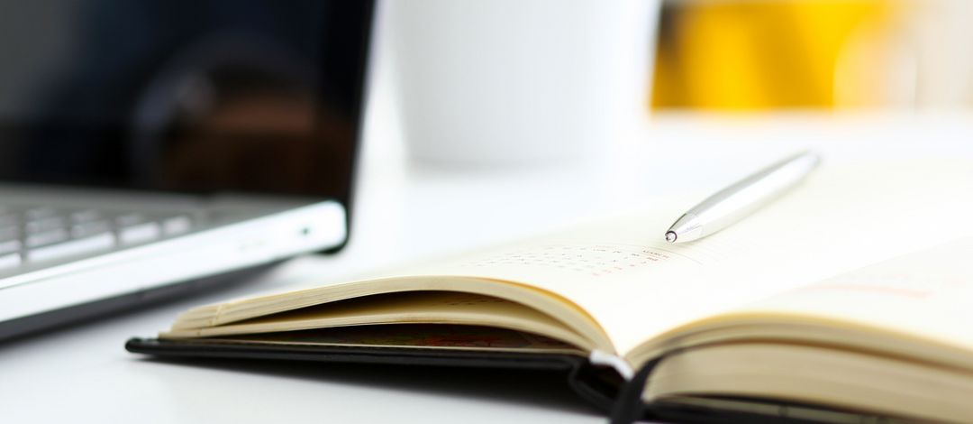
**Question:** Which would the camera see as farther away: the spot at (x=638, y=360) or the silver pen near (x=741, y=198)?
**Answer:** The silver pen near (x=741, y=198) sits farther back.

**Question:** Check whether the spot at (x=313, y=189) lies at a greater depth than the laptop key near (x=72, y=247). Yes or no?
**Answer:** yes

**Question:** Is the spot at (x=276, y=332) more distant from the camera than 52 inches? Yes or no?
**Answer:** no

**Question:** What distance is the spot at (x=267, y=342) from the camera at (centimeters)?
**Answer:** Maybe 62.2 centimeters.

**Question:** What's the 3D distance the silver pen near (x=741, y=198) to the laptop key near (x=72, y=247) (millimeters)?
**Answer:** 306 millimeters or so.

